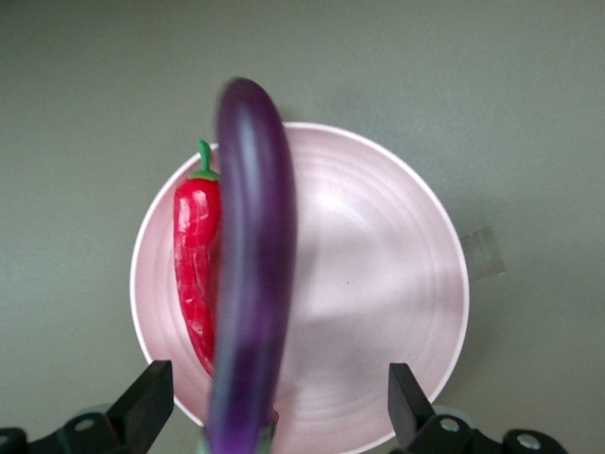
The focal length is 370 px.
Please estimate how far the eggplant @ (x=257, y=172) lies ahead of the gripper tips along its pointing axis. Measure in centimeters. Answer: The eggplant @ (x=257, y=172) is 1.0 centimeters ahead.
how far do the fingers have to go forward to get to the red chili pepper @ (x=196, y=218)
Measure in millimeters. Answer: 40 millimeters or so.
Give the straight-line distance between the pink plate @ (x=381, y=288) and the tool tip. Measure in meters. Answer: Approximately 0.084 meters.
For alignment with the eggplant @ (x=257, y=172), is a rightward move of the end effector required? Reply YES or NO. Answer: NO
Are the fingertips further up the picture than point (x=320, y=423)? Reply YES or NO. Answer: YES.
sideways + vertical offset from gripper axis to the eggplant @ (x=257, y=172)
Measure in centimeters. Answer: In gripper coordinates, pointing the fingers straight at the eggplant @ (x=257, y=172) calls for a shift of 1.1 centimeters left and 8.8 centimeters up.
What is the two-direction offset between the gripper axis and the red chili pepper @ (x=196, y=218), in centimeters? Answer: It's 4.9 centimeters left and 6.6 centimeters up in the gripper's frame.
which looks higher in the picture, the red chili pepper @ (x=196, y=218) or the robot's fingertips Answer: The red chili pepper @ (x=196, y=218) is higher in the picture.
